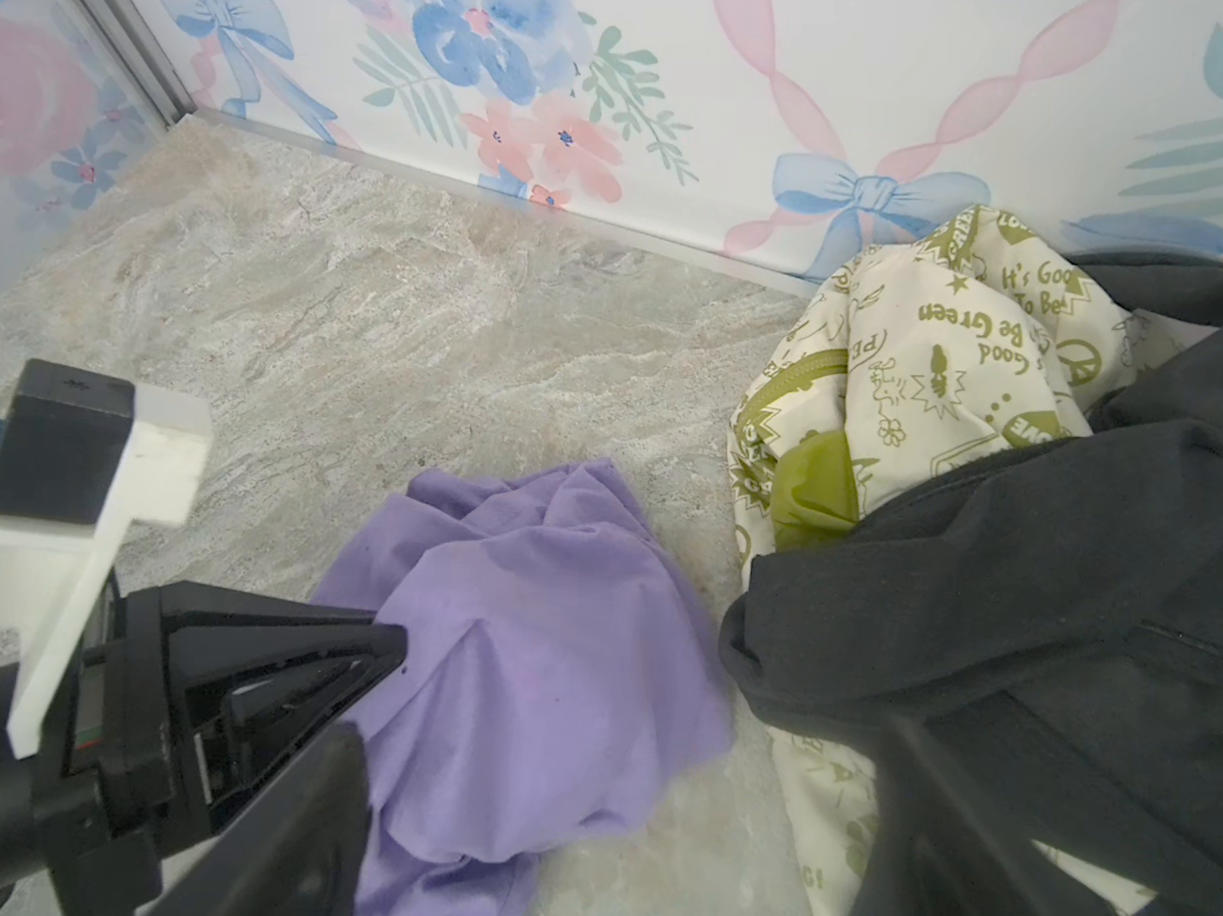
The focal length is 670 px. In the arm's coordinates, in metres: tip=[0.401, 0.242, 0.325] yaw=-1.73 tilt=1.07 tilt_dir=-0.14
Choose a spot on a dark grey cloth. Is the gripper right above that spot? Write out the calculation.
Dark grey cloth: pixel (1117, 606)
Spot straight below the gripper: (640, 839)
Gap right in the image ≈ 0.199 m
Gap up in the image ≈ 0.070 m
Image right, in the arm's axes = (cos(yaw), sin(yaw)) = (cos(-1.73), sin(-1.73)) = (-0.159, -0.987)
Image up, in the arm's axes = (-sin(yaw), cos(yaw)) = (0.987, -0.159)
Move = gap right * image right + gap up * image up = 0.199 * (-0.159, -0.987) + 0.070 * (0.987, -0.159) = (0.037, -0.208) m
Target = tip + move = (0.401, 0.242) + (0.037, -0.208) = (0.438, 0.034) m
Distance to move = sqrt(0.037^2 + (-0.208)^2) = 0.211 m
Lined up (within 0.02 m)? 0.211 >= 0.02, so no
